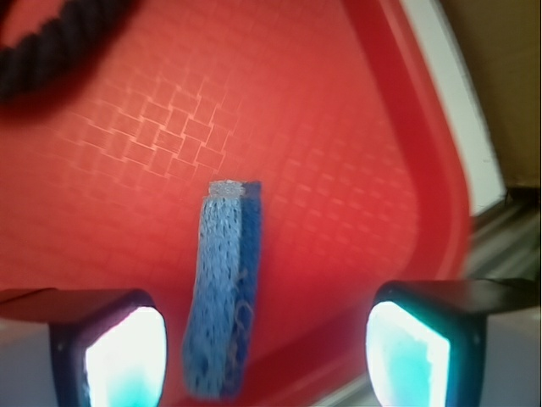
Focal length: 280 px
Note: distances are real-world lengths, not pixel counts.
Operator: What's the straight distance from point column 15, row 273 over to point column 77, row 42? No need to be exact. Don't use digits.
Robot: eighty-eight millimetres
Operator: What's the straight distance from point column 431, row 209 over to point column 418, row 275? No need to be exact. Don't use digits.
Robot: thirty-one millimetres
Operator: What's the straight distance from point column 191, row 333 over to point column 135, row 80? No need to be exact. Don't use digits.
Robot: ninety-four millimetres
Operator: Report the depth value at point column 77, row 42. No need to be exact. Don't use digits.
Robot: ninety-one millimetres
Operator: For my depth test, please say which of point column 135, row 80 and point column 418, row 275 is the farther object.
Robot: point column 418, row 275
Operator: Relative to the camera, is point column 15, row 273 farther off than point column 431, row 209?
Robot: nope
Operator: How far away from the viewer does point column 191, row 333 sit? No need to be exact. Don't use digits.
Robot: eighty-nine millimetres
